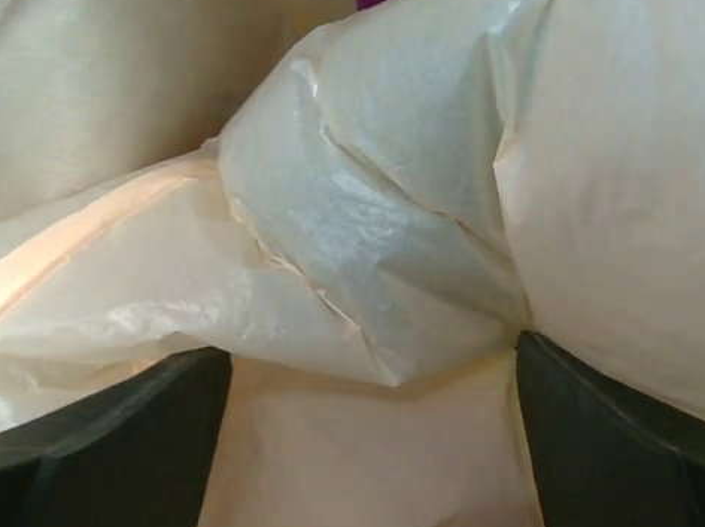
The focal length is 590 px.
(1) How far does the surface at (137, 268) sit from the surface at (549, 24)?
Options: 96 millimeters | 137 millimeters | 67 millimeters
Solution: 96 millimeters
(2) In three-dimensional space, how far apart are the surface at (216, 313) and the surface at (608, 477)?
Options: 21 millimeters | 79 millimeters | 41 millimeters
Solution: 79 millimeters
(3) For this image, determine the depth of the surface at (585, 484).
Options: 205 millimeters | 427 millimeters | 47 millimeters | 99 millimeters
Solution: 99 millimeters
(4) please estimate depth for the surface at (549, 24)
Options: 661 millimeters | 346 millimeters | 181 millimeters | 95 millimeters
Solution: 95 millimeters
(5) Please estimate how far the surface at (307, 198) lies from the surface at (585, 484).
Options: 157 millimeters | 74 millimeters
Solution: 74 millimeters
